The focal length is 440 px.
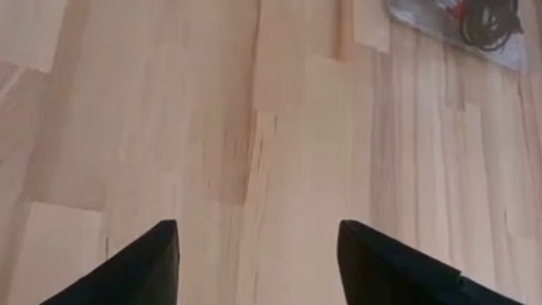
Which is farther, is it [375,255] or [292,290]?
[292,290]

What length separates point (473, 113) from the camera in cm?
45.9

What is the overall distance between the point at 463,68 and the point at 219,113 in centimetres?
28.4

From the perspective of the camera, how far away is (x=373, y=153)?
0.379 metres

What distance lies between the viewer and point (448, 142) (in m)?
0.430

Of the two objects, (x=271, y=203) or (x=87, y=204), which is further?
(x=271, y=203)

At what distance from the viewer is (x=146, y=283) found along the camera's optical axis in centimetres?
7.0

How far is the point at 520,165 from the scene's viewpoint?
1.568 feet

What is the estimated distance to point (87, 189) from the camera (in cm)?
25.3

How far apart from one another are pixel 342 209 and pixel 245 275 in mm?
98

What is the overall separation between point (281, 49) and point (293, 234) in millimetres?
146

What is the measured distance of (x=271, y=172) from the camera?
12.73 inches

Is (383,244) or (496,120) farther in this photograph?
(496,120)

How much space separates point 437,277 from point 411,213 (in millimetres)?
322

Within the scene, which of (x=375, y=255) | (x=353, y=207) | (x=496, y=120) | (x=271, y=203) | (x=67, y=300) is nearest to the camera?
(x=67, y=300)

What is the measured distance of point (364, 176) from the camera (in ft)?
1.206

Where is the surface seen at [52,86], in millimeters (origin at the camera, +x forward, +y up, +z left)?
(257, 41, 134)

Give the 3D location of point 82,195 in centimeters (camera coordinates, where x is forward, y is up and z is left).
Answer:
(25.1, -2.6, 11.2)

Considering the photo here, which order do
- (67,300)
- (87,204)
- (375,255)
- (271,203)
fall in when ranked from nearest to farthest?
1. (67,300)
2. (375,255)
3. (87,204)
4. (271,203)

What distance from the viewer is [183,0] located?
0.320 metres

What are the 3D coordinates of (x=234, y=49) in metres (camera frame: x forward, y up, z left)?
(0.333, 0.077, 0.028)

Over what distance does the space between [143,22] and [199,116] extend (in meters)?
0.076

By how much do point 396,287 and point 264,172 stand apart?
241 mm
